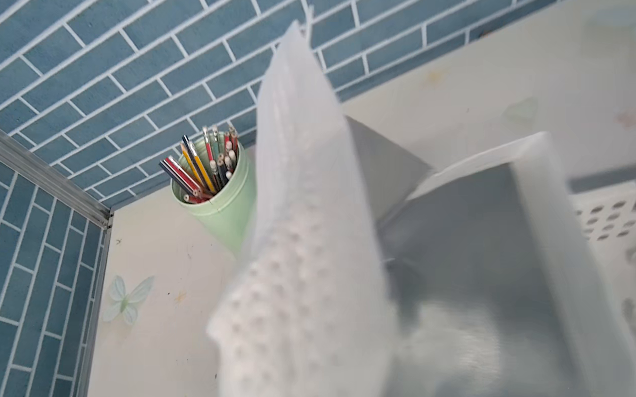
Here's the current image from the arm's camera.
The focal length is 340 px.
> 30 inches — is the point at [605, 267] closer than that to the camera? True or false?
True.
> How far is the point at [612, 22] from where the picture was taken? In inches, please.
I'd say 21.2 inches.
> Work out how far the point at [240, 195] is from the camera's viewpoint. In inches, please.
The point at [240, 195] sits about 15.9 inches away.
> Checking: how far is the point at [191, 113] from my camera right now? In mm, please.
Looks like 574 millimeters.
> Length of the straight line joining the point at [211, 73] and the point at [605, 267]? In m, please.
Looks like 0.535 meters.
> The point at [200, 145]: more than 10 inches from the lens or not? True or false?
True.
